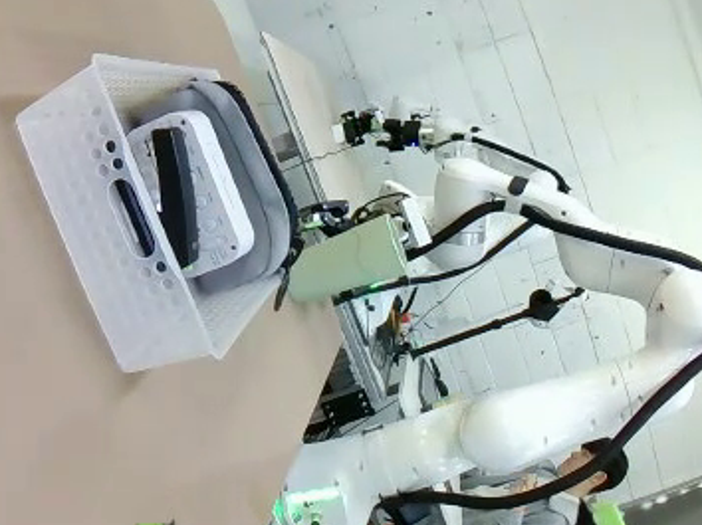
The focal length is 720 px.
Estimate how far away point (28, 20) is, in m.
0.494
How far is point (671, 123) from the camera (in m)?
3.212
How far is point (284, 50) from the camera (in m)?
2.173
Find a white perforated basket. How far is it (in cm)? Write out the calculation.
Location: (157, 319)
Edges: (104, 55), (191, 358)
Size in pixels = √((191 − 104)² + (358 − 55)²) = 315 px
Actual size ≈ 20.9 cm
Distance = focal length × actual size / size in pixels = 720 × 20.9 / 315 = 47.8 cm
